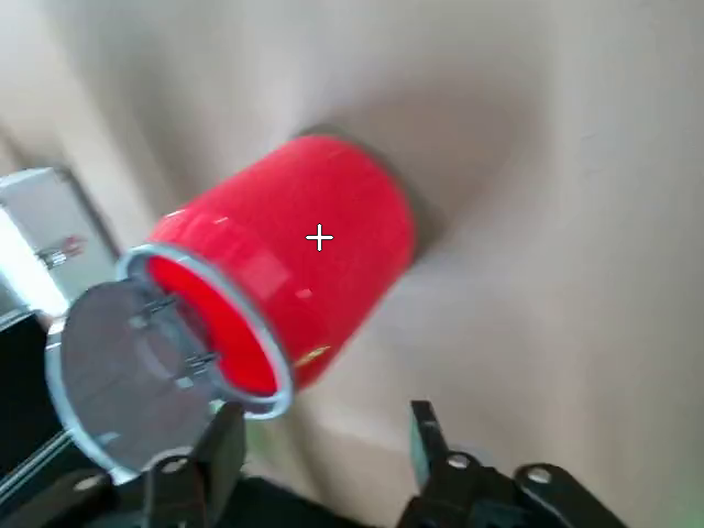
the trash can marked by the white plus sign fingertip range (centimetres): 16.6
